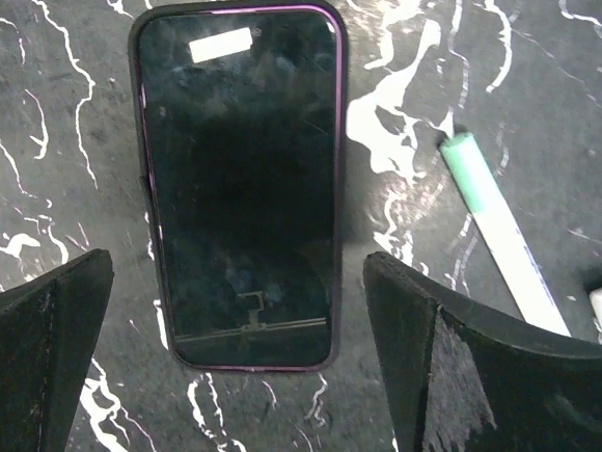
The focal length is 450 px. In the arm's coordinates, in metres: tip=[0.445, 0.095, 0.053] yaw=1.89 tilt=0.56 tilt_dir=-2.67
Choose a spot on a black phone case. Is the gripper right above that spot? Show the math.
Black phone case: at (176, 9)
Spot straight below the gripper: (245, 229)
Error right in the picture: about -0.021 m
Error up in the picture: about 0.080 m
Picture right, in the arm's axes = (cos(yaw), sin(yaw)) = (cos(1.89), sin(1.89)) = (-0.314, 0.949)
Picture up, in the arm's axes = (-sin(yaw), cos(yaw)) = (-0.949, -0.314)
Move = error right * picture right + error up * picture up = -0.021 * (-0.314, 0.949) + 0.080 * (-0.949, -0.314) = (-0.069, -0.045) m
New position = tip + move = (0.445, 0.095) + (-0.069, -0.045) = (0.376, 0.050) m
Length of the move = sqrt((-0.069)^2 + (-0.045)^2) = 0.082 m
Lined up (within 0.02 m)? 0.082 >= 0.02, so no
